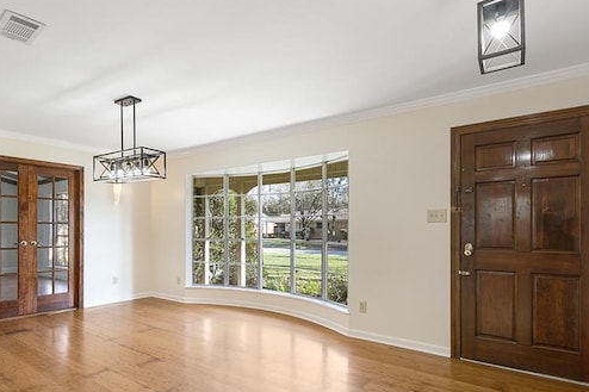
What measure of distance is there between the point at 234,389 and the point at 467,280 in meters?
2.32

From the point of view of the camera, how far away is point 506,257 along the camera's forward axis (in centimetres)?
330

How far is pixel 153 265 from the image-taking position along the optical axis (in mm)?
6470

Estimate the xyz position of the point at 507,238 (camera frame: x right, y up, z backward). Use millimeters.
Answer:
(1890, -390, -3321)

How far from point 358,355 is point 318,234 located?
6.05ft

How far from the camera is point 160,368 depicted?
10.3 feet

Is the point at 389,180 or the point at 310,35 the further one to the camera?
the point at 389,180

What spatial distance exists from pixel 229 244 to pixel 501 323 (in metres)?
3.98

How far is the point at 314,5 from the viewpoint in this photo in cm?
220

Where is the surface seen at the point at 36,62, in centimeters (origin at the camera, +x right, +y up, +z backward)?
(-198, 102, -283)

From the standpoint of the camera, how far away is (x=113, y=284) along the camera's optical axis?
19.6 feet

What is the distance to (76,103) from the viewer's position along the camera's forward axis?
12.2 feet

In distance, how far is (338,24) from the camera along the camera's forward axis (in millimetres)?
2398

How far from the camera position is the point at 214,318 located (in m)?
4.91

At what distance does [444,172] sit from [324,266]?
199 cm

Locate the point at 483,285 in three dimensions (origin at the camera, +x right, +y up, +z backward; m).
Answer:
(1.74, -0.83, -3.40)

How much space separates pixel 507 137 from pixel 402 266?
5.06 ft

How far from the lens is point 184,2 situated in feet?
7.03

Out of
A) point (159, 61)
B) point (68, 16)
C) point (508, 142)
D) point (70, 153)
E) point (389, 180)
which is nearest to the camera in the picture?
point (68, 16)

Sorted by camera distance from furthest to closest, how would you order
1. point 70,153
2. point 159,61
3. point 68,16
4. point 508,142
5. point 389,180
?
point 70,153, point 389,180, point 508,142, point 159,61, point 68,16

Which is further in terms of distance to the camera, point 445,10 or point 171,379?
point 171,379

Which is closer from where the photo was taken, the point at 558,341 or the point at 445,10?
the point at 445,10

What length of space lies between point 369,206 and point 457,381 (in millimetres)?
1890
